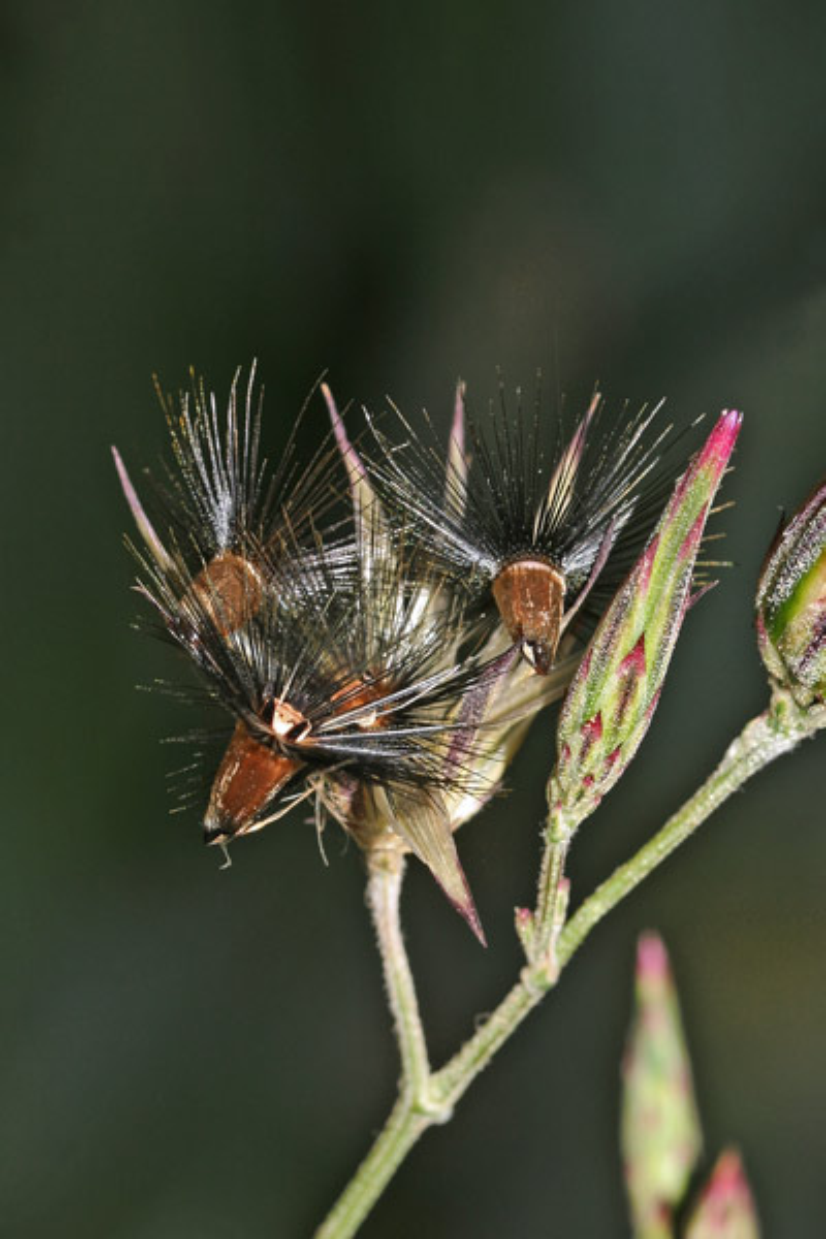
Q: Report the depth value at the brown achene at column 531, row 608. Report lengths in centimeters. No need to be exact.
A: I'd say 7 centimeters.
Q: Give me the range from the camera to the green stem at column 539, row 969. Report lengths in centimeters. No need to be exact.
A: Around 7 centimeters.
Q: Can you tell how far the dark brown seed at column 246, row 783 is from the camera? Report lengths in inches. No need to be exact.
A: 3 inches from the camera.
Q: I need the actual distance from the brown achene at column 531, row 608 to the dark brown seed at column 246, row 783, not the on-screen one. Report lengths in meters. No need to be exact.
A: I get 0.01 meters.
